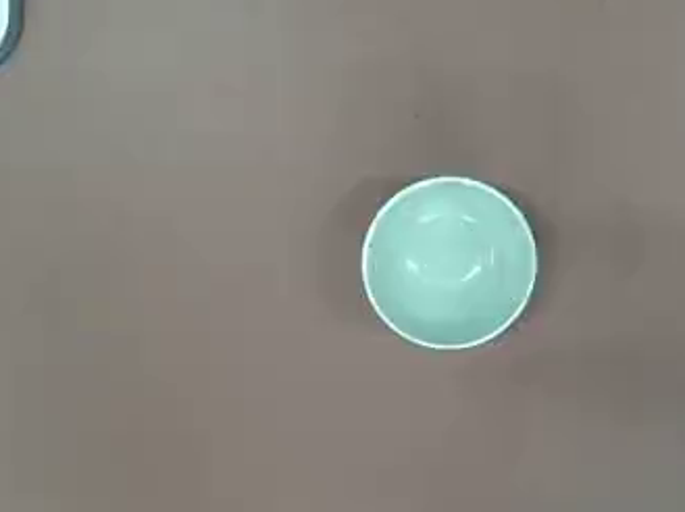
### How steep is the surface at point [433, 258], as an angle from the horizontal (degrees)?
3 degrees

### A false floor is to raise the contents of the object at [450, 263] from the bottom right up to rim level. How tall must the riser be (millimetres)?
35 mm

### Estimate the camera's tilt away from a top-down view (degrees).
10 degrees

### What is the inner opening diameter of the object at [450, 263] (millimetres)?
112 mm

